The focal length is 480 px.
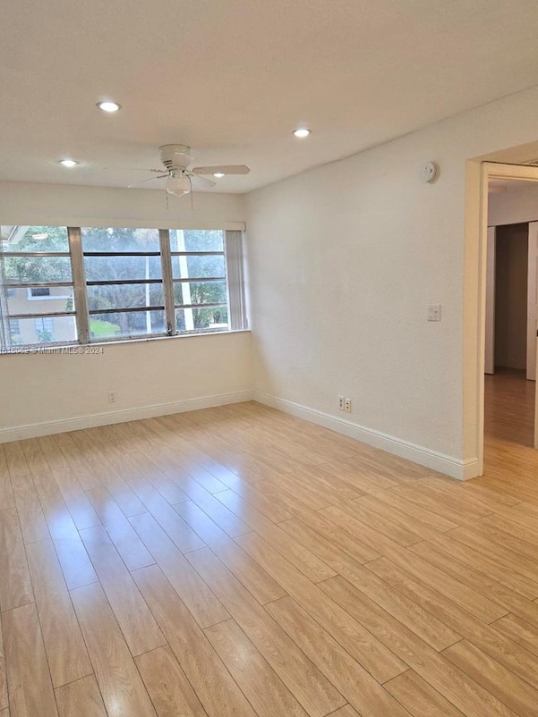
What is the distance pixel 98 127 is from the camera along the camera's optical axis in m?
3.13

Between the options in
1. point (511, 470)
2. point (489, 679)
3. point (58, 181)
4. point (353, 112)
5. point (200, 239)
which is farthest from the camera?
point (200, 239)

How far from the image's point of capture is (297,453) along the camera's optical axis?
4.25 m

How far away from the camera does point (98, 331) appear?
17.5 feet

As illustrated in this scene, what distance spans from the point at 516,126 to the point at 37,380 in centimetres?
470

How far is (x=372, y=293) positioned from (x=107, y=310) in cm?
295

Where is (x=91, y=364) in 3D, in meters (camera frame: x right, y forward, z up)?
(-1.92, 5.21, -0.06)

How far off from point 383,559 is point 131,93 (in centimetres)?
286

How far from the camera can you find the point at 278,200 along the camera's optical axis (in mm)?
5222

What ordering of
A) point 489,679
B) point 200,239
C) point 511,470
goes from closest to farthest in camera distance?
1. point 489,679
2. point 511,470
3. point 200,239

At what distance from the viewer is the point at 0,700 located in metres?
1.84

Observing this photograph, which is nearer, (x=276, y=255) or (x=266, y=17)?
(x=266, y=17)

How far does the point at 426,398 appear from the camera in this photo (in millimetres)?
3720

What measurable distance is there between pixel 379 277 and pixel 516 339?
4350mm

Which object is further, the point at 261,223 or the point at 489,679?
the point at 261,223

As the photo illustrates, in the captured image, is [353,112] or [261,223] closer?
[353,112]

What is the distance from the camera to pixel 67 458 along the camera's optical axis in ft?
14.4

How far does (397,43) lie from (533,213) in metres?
5.01

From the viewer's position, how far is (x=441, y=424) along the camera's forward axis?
3619 mm

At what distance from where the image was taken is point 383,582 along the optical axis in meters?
2.40

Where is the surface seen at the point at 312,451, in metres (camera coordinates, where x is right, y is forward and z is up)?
(0.39, 4.30, -0.83)

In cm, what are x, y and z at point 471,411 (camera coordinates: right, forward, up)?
(147, 348, -39)

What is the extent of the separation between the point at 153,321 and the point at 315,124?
313cm
